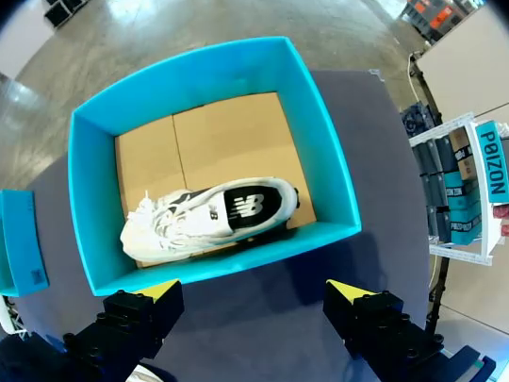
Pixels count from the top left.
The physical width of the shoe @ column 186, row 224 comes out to 72 millimetres.
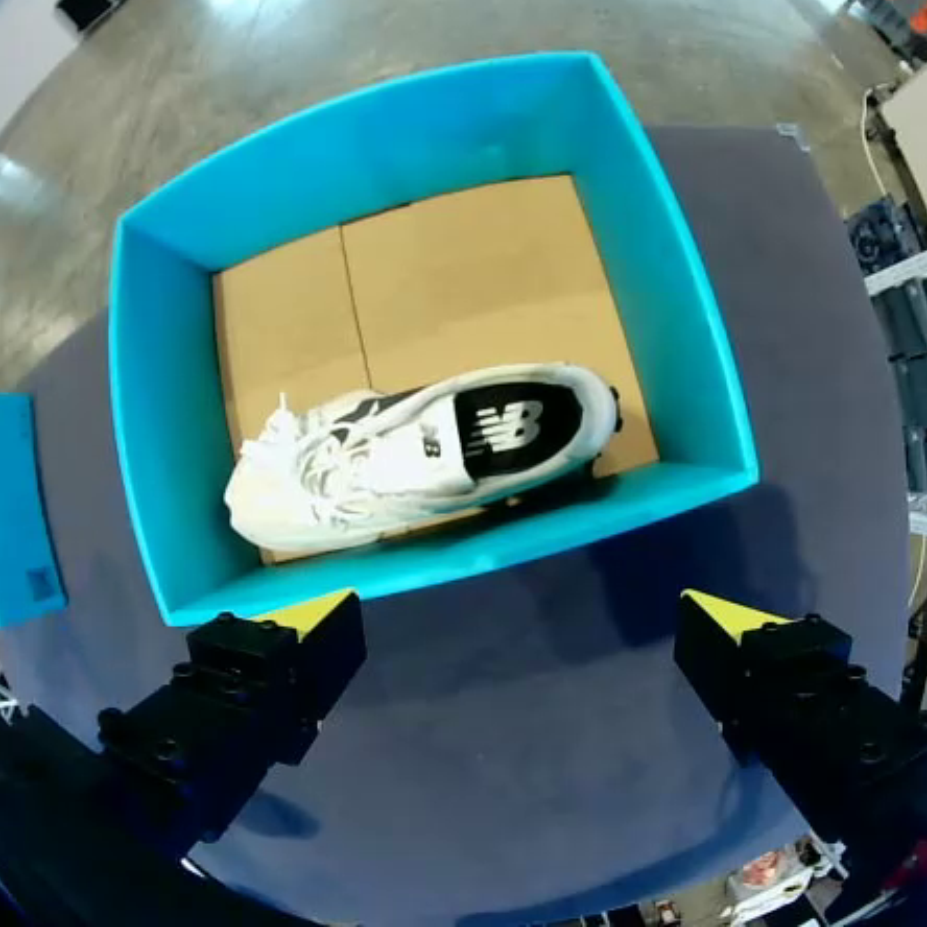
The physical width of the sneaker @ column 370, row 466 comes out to 71 millimetres.
